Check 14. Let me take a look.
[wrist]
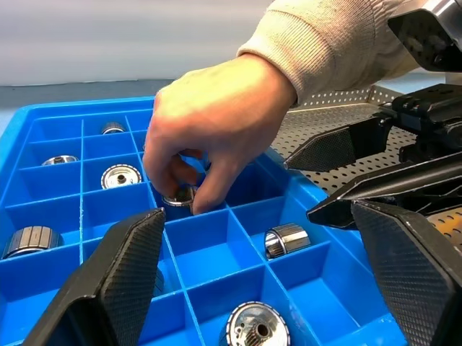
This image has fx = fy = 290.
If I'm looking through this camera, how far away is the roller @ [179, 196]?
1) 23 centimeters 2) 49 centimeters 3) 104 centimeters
1) 23 centimeters
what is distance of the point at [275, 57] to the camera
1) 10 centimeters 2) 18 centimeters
2) 18 centimeters
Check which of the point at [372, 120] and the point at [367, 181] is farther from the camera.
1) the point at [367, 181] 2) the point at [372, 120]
2) the point at [372, 120]
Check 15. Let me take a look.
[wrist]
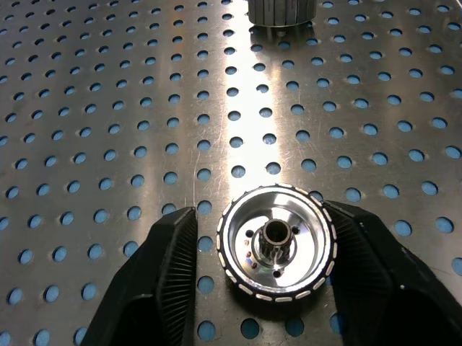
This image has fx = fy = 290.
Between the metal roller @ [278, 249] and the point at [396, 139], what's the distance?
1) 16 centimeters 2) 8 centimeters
2) 8 centimeters
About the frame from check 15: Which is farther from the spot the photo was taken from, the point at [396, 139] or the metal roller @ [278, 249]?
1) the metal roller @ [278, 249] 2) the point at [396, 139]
2) the point at [396, 139]
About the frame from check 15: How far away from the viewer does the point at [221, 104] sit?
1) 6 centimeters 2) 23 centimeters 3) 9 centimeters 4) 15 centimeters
4) 15 centimeters
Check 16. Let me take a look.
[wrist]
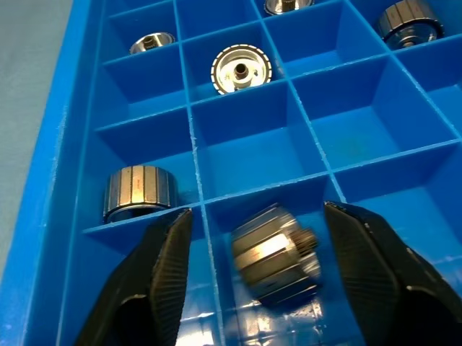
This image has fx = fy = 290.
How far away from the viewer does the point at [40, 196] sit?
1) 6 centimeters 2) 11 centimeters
2) 11 centimeters
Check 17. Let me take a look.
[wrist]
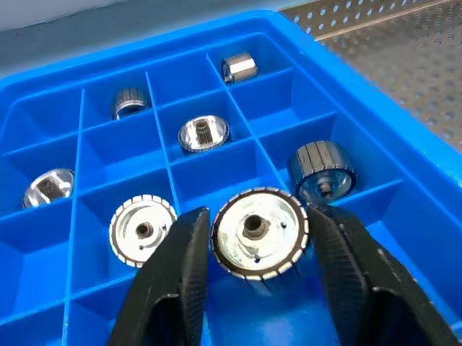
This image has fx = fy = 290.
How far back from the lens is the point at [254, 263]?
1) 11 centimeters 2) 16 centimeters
1) 11 centimeters
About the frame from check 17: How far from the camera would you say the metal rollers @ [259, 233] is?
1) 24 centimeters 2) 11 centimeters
2) 11 centimeters
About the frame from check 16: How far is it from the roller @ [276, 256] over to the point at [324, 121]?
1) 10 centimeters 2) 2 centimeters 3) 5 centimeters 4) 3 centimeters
1) 10 centimeters
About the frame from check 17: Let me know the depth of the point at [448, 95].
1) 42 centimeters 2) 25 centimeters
2) 25 centimeters
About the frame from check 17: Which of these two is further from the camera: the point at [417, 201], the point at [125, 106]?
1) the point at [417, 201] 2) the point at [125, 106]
2) the point at [125, 106]
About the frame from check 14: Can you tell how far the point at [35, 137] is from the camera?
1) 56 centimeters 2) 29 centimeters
2) 29 centimeters
